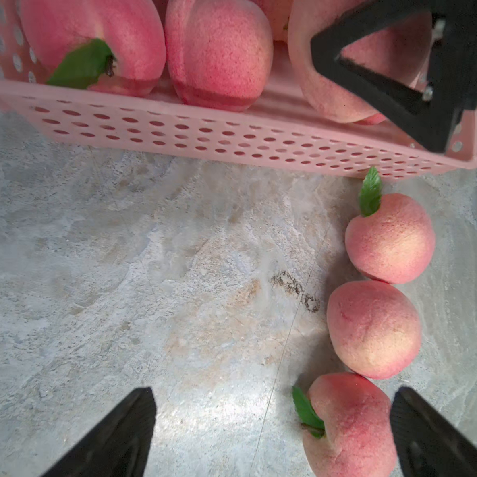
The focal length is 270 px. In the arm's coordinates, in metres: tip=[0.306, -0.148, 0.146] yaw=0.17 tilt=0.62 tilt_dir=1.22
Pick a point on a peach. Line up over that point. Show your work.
Peach: at (217, 32)
Going straight down, the gripper lands at: (215, 321)
Error right in the picture ≈ -0.010 m
Error up in the picture ≈ 0.177 m
Picture right, in the arm's axes = (cos(yaw), sin(yaw)) = (cos(0.17), sin(0.17)) = (0.986, 0.169)
Picture up, in the arm's axes = (-sin(yaw), cos(yaw)) = (-0.169, 0.986)
Move = error right × picture right + error up × picture up = -0.010 × (0.986, 0.169) + 0.177 × (-0.169, 0.986) = (-0.040, 0.173) m
New position = tip + move = (0.306, -0.148) + (-0.040, 0.173) = (0.266, 0.025) m
Distance to move = √((-0.040)² + 0.173²) = 0.178 m
Lined up already (within 0.02 m)? 0.178 ≥ 0.02, so no
